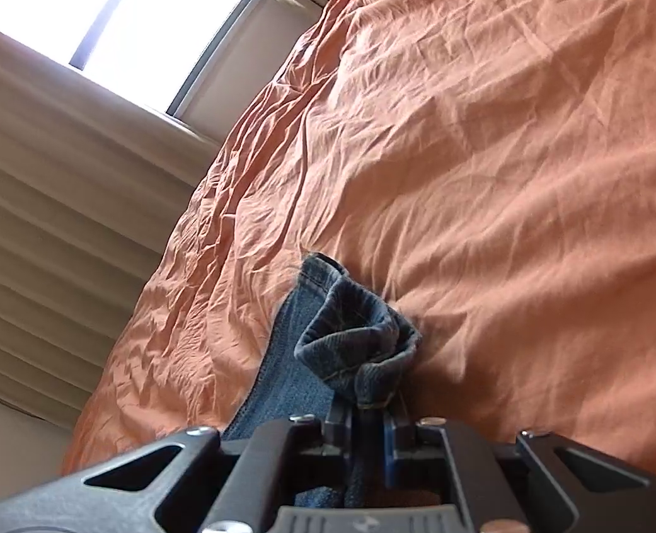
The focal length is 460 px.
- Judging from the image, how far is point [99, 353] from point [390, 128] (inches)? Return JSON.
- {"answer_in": 67.0}
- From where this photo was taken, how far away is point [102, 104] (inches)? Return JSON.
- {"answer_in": 51.9}
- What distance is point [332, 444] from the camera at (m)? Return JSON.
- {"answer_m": 0.094}
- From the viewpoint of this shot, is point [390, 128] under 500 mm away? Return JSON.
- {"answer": true}
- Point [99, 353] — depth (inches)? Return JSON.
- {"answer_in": 65.7}
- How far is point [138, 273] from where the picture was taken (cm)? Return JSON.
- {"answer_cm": 158.1}
